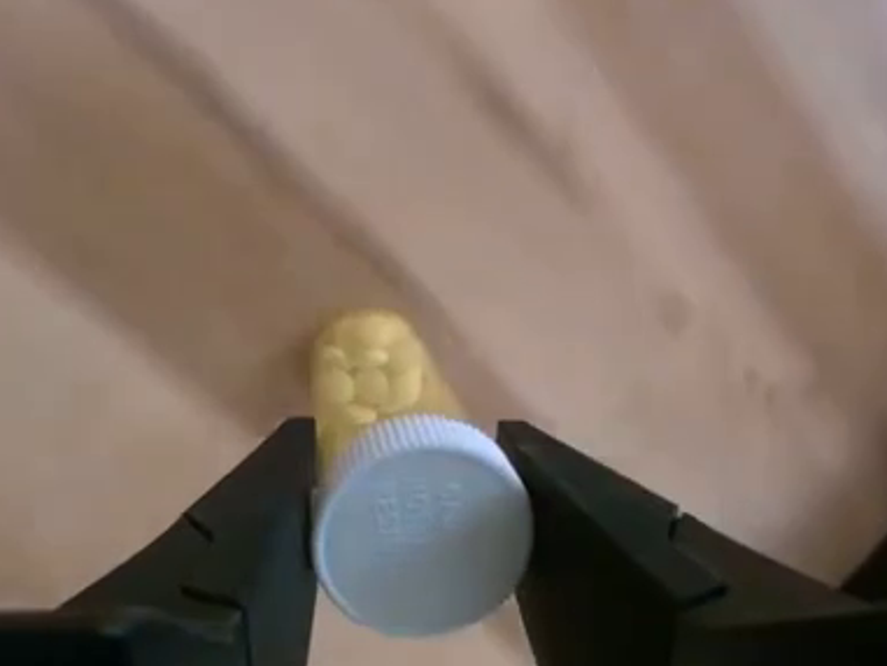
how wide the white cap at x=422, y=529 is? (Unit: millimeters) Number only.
25
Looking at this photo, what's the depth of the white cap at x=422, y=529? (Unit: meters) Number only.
0.084
